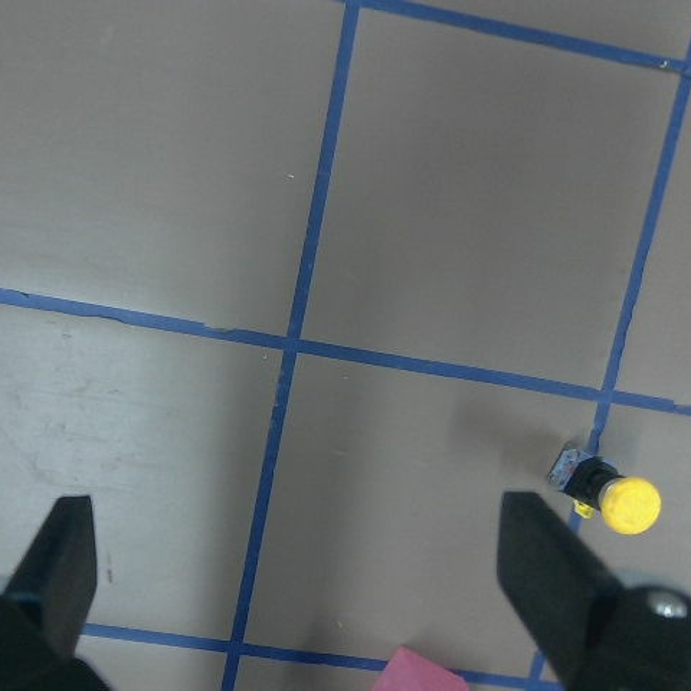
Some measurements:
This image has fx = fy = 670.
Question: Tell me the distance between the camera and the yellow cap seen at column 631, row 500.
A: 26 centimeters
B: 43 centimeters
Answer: B

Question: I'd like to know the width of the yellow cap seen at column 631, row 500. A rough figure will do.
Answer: 4 centimeters

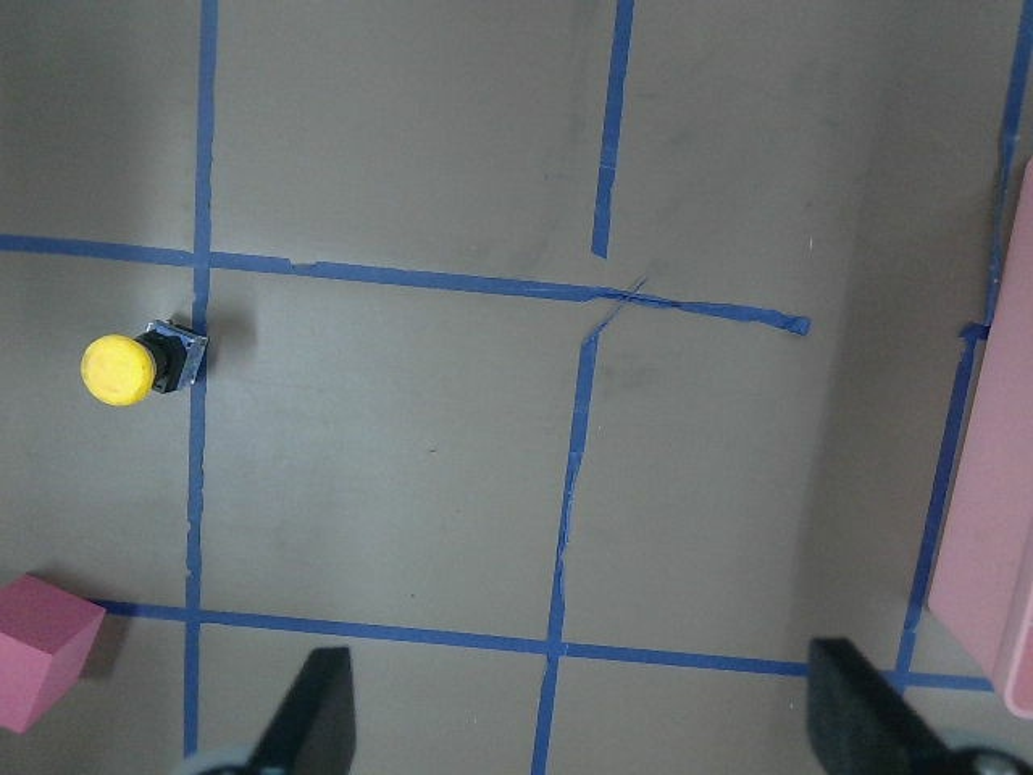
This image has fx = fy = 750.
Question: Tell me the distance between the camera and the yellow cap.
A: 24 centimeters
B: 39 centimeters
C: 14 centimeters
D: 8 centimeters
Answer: B

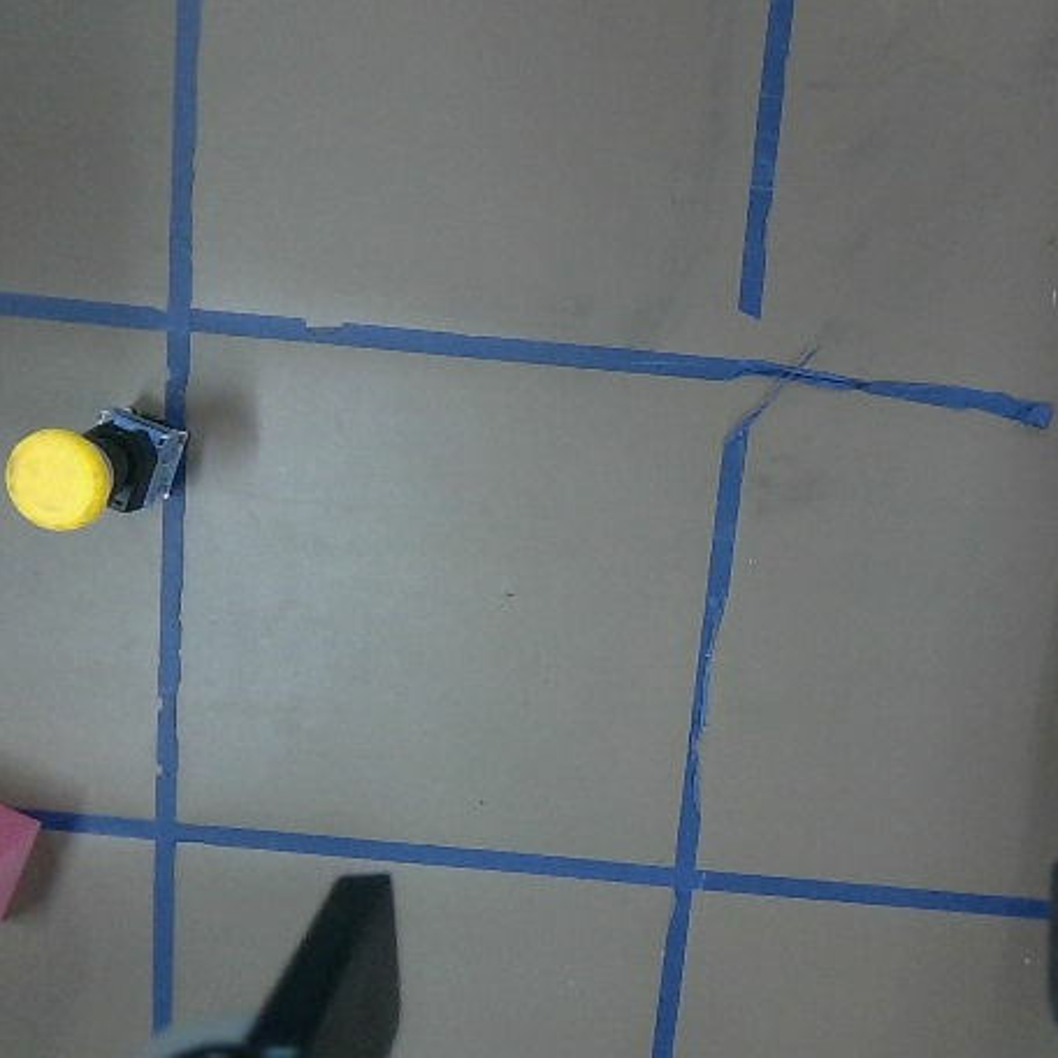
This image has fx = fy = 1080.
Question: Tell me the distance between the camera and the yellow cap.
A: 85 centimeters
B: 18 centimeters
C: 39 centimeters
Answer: C

